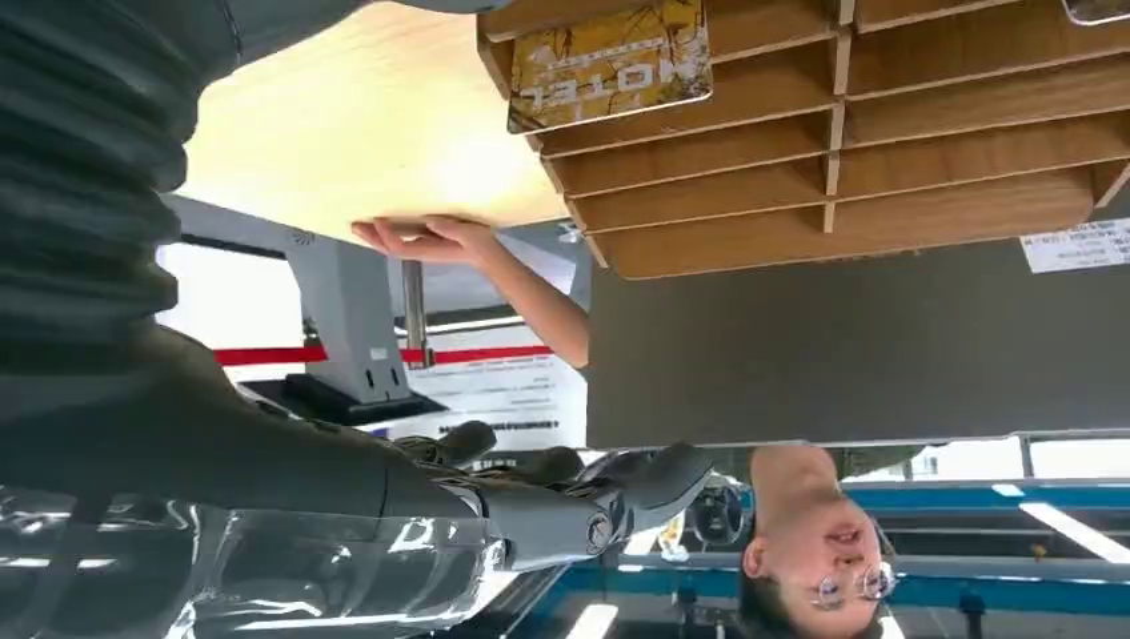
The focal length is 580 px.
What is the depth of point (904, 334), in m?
0.328
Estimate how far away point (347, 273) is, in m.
1.430
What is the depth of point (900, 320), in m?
0.331
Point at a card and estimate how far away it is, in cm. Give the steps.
Pixel: (610, 60)
Endpoints: (507, 85), (708, 44)
Apparent size = sqrt((708 - 507)^2 + (85 - 44)^2) = 205 px
Actual size ≈ 5.5 cm
Distance from the camera = focal length * actual size / apparent size = 580 * 5.5 / 205 = 15.6 cm
